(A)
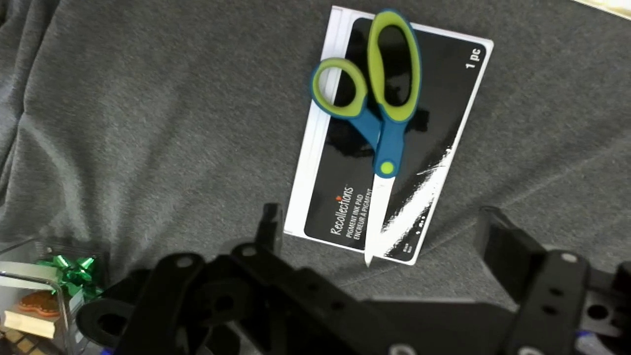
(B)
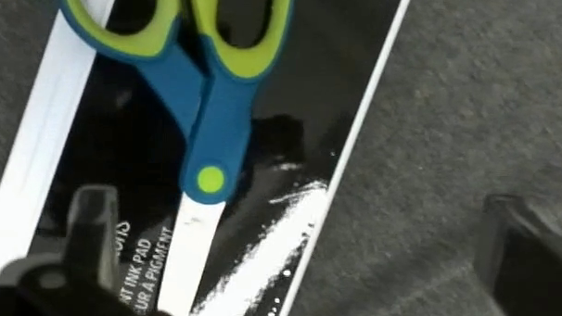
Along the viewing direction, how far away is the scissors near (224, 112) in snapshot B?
By my estimate, the scissors near (224, 112) in snapshot B is 9.8 inches from the camera.
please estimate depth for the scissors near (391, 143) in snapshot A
From the lens, the scissors near (391, 143) in snapshot A is about 11.6 inches away.
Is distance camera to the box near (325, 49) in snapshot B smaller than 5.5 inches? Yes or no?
no
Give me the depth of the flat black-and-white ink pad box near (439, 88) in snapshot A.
The depth at the flat black-and-white ink pad box near (439, 88) in snapshot A is 11.4 inches.
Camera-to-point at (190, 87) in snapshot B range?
From where the picture was taken, the point at (190, 87) in snapshot B is about 9.6 inches away.
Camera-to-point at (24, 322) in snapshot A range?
The z-distance from the camera to the point at (24, 322) in snapshot A is 14.0 inches.
